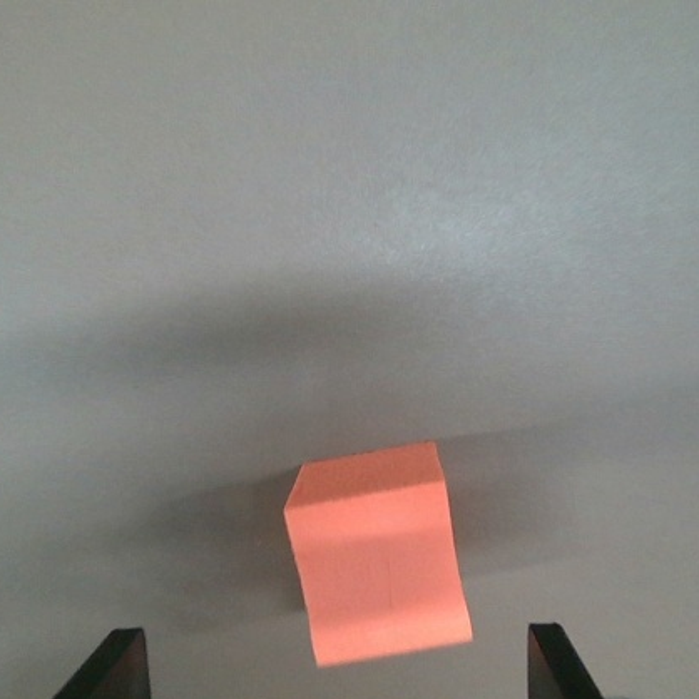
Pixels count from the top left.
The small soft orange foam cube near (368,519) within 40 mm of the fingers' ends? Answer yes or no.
No.
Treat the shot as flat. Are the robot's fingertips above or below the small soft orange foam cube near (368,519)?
Below.
